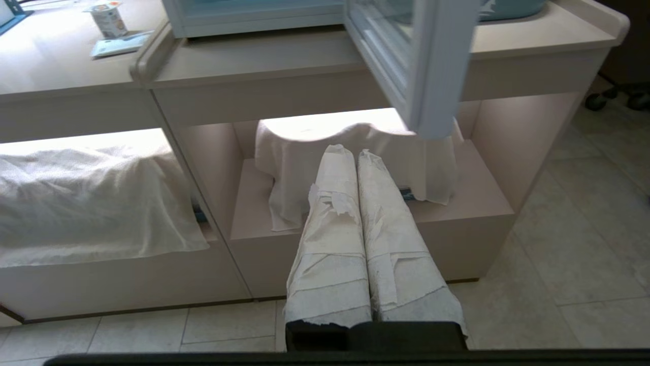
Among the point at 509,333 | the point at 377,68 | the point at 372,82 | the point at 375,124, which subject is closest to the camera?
the point at 377,68

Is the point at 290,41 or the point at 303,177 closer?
the point at 290,41

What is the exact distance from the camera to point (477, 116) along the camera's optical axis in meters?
1.091

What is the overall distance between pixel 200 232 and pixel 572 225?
142.2 cm

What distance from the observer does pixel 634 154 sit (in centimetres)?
158.4

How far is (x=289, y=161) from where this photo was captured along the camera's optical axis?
86.2 centimetres

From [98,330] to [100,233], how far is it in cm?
48.9

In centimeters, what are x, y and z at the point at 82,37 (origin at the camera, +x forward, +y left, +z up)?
(73.4, 54.2, 32.5)

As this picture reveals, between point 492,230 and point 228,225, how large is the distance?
767 mm

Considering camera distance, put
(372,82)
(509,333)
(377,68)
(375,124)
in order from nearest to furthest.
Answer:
1. (377,68)
2. (372,82)
3. (375,124)
4. (509,333)

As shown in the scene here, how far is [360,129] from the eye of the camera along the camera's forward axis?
840 mm

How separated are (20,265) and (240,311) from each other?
0.654m

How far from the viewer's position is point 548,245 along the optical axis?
1286mm

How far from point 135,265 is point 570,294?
4.736 ft

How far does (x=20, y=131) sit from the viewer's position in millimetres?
624

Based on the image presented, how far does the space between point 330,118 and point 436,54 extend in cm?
56.5

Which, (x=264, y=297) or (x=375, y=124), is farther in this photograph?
(x=264, y=297)

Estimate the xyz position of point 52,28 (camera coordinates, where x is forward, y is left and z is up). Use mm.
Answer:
(798, 661, 376)

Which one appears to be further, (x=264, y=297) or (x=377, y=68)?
(x=264, y=297)

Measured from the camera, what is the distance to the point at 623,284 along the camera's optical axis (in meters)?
1.171

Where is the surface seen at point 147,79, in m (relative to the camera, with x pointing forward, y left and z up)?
(0.568, 0.307, 0.179)

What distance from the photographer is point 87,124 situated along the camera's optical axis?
62.2 cm

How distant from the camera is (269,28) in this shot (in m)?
0.654
